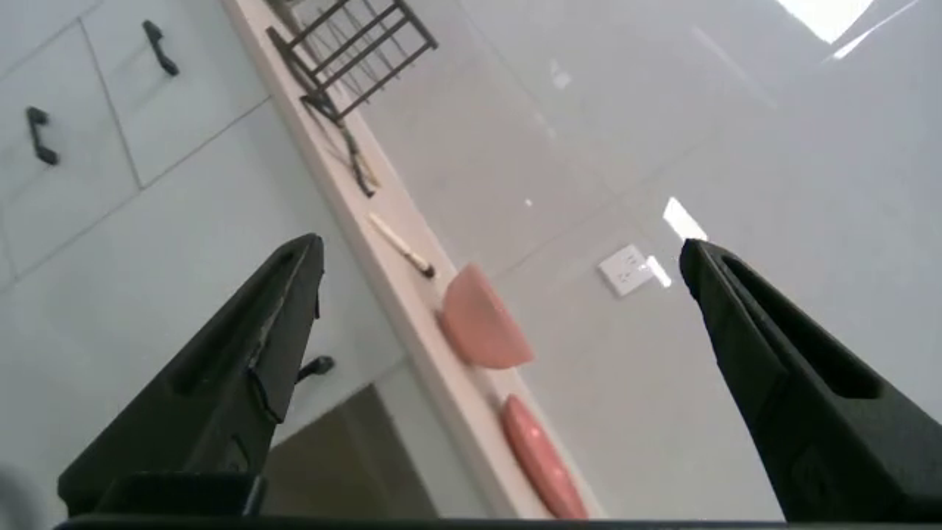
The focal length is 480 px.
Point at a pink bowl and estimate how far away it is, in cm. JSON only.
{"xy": [482, 331], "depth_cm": 55.9}
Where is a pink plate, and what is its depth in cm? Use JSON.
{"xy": [537, 457], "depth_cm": 52.5}
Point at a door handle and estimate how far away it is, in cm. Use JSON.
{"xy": [152, 30], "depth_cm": 71.9}
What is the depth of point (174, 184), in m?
0.64
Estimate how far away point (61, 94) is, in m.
0.75
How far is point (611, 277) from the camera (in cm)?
104.9
